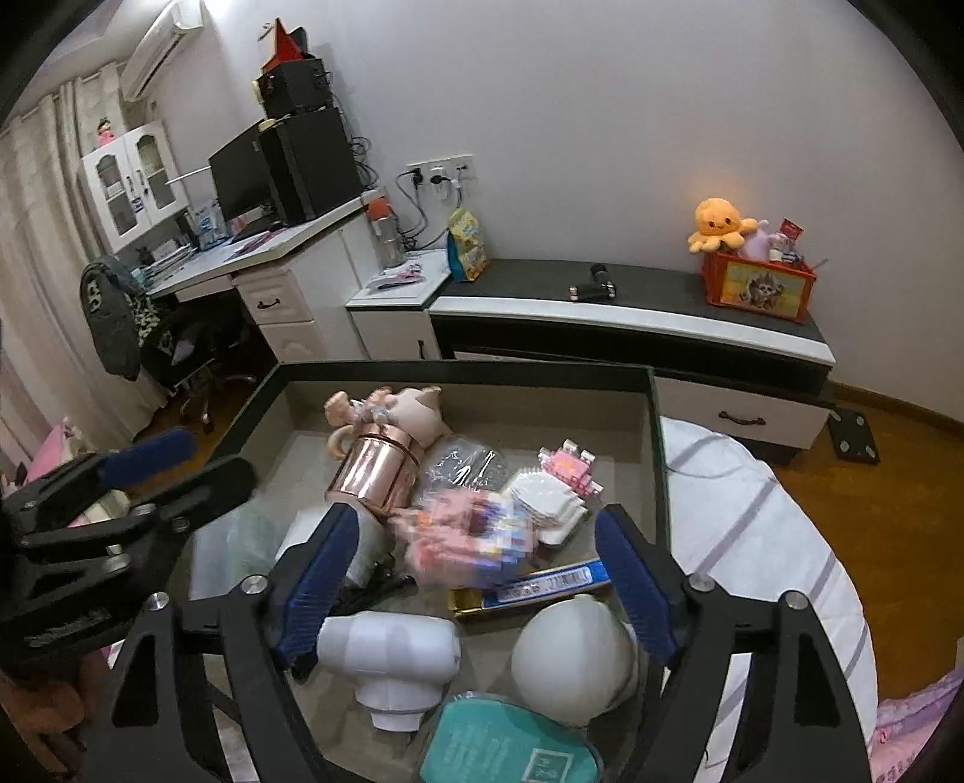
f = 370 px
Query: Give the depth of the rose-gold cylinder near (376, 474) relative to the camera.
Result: Maybe 0.200 m.
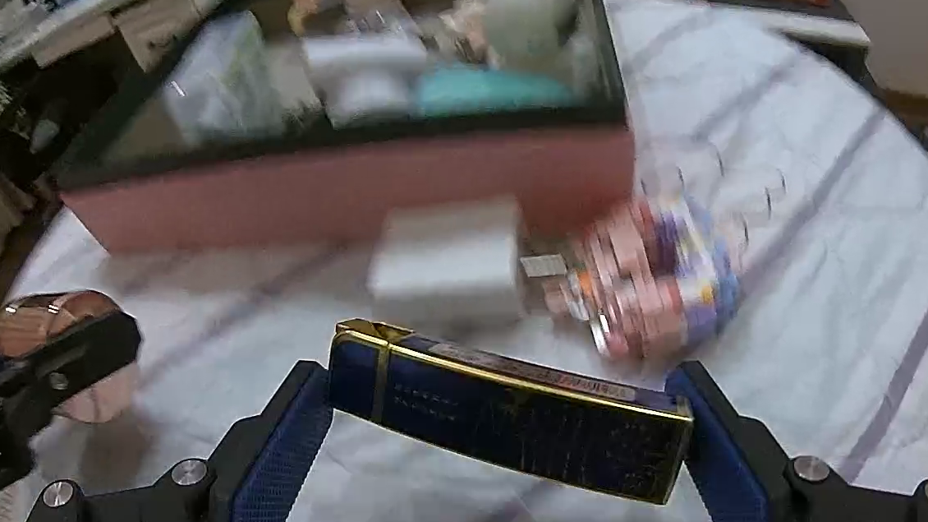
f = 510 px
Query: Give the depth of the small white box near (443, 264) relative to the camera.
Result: Maybe 0.165 m.
